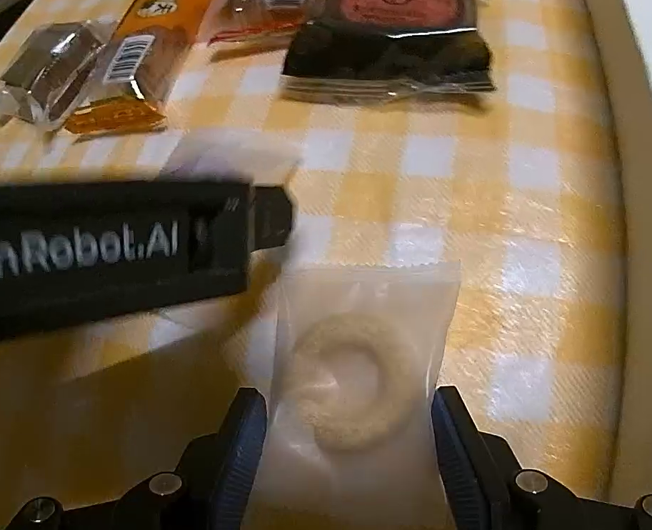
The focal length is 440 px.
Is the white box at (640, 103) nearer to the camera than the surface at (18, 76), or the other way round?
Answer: That's the white box at (640, 103).
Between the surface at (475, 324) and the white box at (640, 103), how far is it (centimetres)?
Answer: It's about 8.7 centimetres.
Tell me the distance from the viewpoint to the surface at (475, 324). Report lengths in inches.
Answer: Roughly 4.9 inches.
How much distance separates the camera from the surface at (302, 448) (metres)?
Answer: Around 0.117 metres.
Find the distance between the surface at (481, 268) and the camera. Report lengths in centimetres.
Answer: Maybe 13.0 centimetres.
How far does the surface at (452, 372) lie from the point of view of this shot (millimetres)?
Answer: It's 119 millimetres away.
